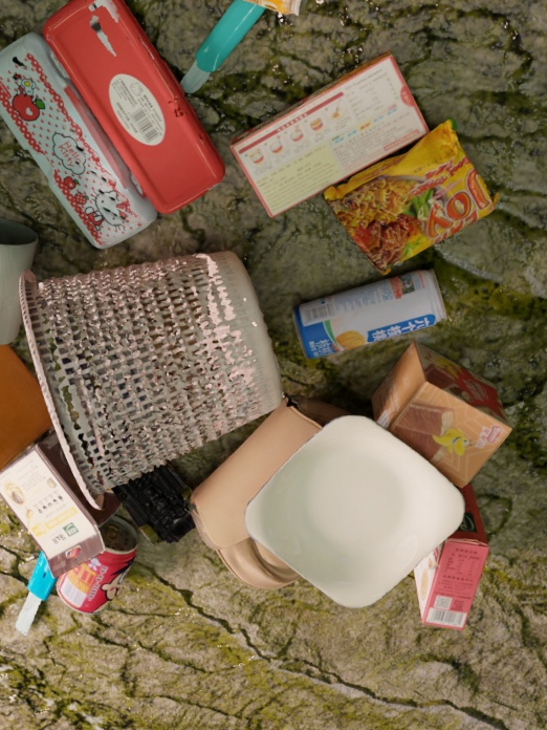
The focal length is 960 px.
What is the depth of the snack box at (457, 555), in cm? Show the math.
Endpoints: (471, 485), (427, 625)
Actual size ≈ 14.6 cm
Size in the image = √((471 − 427)² + (625 − 485)²) = 147 px
Distance from the camera = focal length × actual size ÷ size in the image = 960 × 14.6 ÷ 147 = 95.3 cm
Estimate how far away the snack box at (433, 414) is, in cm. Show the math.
Endpoints: (391, 369), (495, 451)
Actual size ≈ 12.5 cm
Size in the image = √((495 − 391)² + (451 − 369)²) = 132 px
Distance from the camera = focal length × actual size ÷ size in the image = 960 × 12.5 ÷ 132 = 90.9 cm
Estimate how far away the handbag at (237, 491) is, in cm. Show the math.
Endpoints: (308, 399), (253, 586)
Actual size ≈ 19.6 cm
Size in the image = √((308 − 253)² + (586 − 399)²) = 195 px
Distance from the camera = focal length × actual size ÷ size in the image = 960 × 19.6 ÷ 195 = 96.5 cm
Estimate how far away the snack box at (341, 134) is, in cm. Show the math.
Endpoints: (247, 179), (410, 91)
Actual size ≈ 16.3 cm
Size in the image = √((410 − 247)² + (179 − 91)²) = 185 px
Distance from the camera = focal length × actual size ÷ size in the image = 960 × 16.3 ÷ 185 = 84.6 cm
